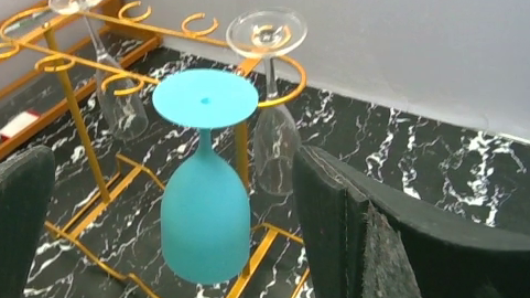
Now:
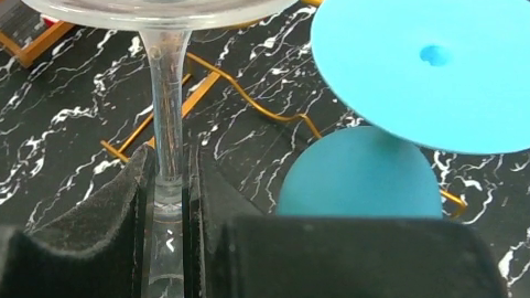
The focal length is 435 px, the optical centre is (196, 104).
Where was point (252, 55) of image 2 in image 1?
[168, 158]
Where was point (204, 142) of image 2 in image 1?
[129, 223]
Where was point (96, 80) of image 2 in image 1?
hidden
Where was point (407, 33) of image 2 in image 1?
[196, 93]
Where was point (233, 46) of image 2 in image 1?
[153, 152]
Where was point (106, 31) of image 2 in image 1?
[53, 143]
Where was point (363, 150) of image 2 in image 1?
[196, 162]
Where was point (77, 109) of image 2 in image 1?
hidden
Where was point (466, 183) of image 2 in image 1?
hidden
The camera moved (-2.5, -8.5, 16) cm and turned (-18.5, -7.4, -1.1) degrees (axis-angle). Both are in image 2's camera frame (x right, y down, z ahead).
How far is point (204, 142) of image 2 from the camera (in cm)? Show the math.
Same point in image 1: (129, 223)
Lens distortion: small
Corrected for the turn = (129, 223) rotated by (18.5, 7.4, 1.1) degrees = (187, 78)
Shift in y = 78 - 142 = -64 px
Pixels from centre = 78 - 104 = -26 px
Depth = (focal length * move down - pixels from centre * move ahead) / shift = (435 * (-8.5) - (-26) * 16) / (-64) = (-3697.5 - (-416)) / (-64) = -3281.5 / (-64) = 51.3 cm
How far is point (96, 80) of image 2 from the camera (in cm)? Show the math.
Same point in image 1: hidden, so can't triangulate
Depth ≈ 60.7 cm
